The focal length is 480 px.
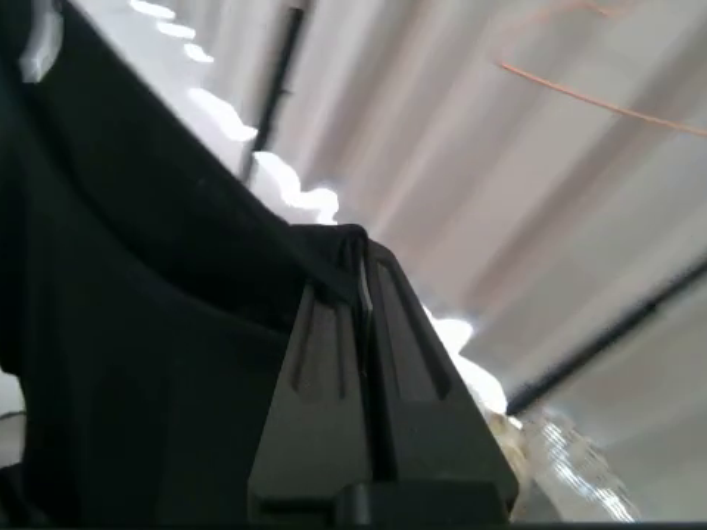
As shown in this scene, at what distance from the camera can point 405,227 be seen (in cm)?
129.5

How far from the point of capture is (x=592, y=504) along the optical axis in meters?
0.831

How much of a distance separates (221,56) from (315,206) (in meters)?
0.588

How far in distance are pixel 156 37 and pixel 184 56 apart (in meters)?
0.444

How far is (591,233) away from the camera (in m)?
0.989

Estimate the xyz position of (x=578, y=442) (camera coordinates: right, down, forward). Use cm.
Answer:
(38.6, 30.6, 85.3)

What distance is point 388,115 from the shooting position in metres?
1.235

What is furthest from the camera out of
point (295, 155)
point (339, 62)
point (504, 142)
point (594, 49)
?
point (295, 155)

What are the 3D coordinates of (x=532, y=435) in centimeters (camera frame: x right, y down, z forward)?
(31.1, 29.7, 85.9)

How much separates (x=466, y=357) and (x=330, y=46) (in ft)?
2.969

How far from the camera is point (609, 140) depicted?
930mm

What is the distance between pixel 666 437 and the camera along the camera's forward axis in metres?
1.008

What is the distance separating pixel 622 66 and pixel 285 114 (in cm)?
91.3

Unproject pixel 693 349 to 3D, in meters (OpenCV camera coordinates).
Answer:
(0.629, 0.157, 0.934)

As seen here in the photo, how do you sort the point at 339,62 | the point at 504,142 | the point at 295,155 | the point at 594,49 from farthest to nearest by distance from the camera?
the point at 295,155
the point at 339,62
the point at 504,142
the point at 594,49

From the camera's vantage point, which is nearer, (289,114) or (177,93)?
(289,114)

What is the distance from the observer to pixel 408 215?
1275mm

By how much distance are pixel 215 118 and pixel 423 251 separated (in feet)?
3.001

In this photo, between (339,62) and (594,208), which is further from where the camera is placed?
(339,62)

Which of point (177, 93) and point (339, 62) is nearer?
point (339, 62)

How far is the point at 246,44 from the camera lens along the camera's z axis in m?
1.454

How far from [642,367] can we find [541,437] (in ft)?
0.958

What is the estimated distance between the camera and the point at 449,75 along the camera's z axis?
1091 mm
